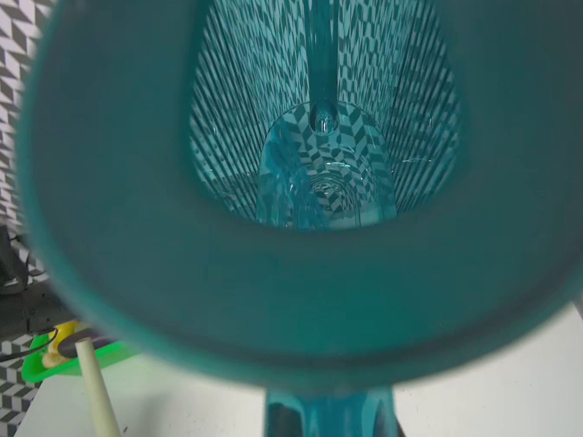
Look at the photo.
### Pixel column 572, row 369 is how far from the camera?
33.2 centimeters.

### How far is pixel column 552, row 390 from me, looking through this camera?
32.6 centimeters.

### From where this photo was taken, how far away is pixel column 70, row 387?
59.7 centimeters.

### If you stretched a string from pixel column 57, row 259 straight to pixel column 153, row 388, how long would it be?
59.5 centimeters.

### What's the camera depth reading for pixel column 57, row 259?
5.3 centimeters.

